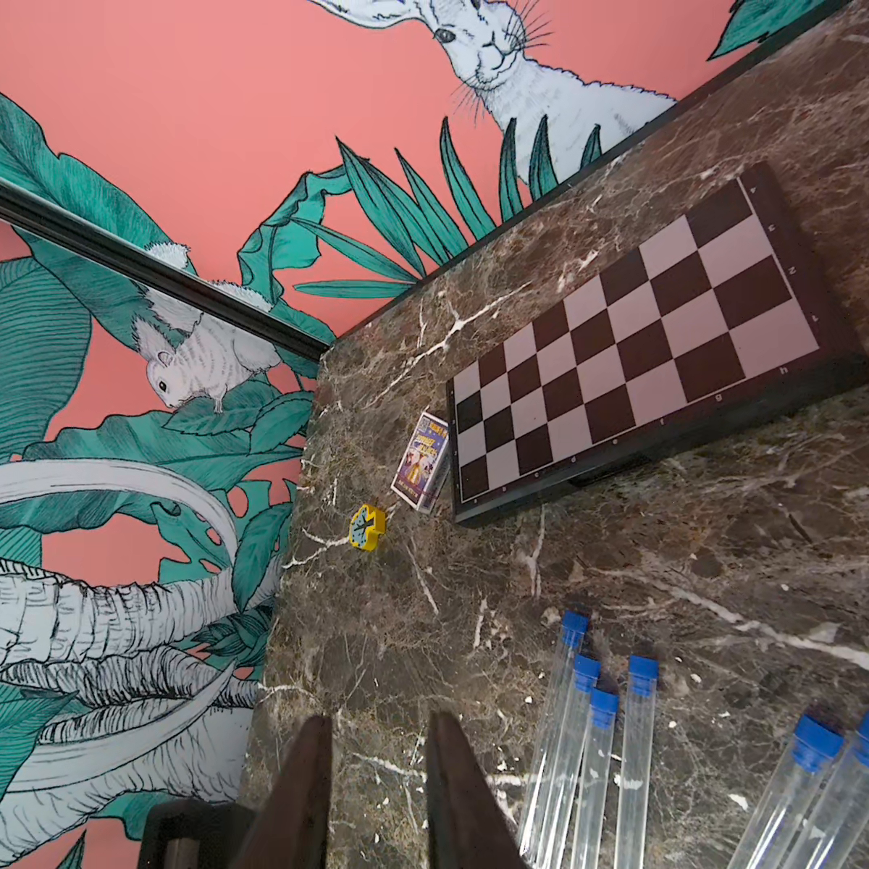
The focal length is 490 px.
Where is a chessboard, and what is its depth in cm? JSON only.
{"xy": [704, 336], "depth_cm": 29.8}
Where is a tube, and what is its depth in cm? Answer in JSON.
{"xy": [854, 788], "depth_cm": 21.5}
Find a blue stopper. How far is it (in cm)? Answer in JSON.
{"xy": [815, 740], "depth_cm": 22.4}
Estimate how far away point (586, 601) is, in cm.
34.5
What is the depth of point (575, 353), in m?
0.373
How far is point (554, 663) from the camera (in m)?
0.345
